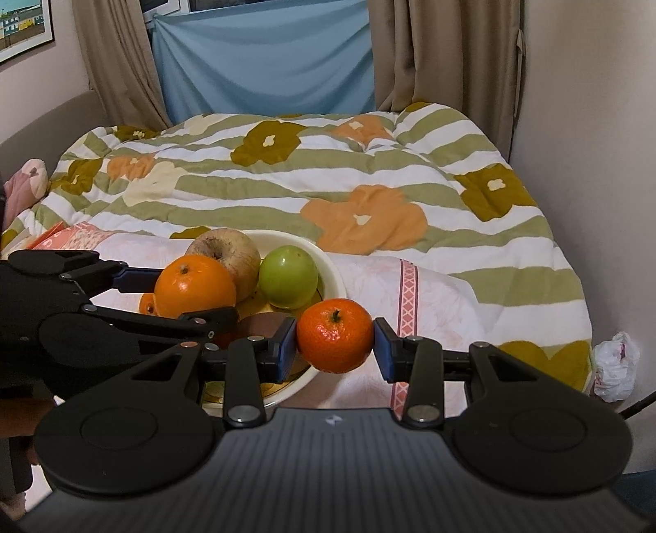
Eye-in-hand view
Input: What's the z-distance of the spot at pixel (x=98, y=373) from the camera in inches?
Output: 3.3
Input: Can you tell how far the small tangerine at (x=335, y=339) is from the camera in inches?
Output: 4.8
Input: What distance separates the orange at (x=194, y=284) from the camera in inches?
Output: 7.3
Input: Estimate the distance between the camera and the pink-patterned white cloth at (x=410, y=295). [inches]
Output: 11.0
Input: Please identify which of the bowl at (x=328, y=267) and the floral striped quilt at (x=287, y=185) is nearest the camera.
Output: bowl
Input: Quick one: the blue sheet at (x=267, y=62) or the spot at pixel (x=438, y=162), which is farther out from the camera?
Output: blue sheet at (x=267, y=62)
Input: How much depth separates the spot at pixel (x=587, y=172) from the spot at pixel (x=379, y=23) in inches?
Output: 11.4
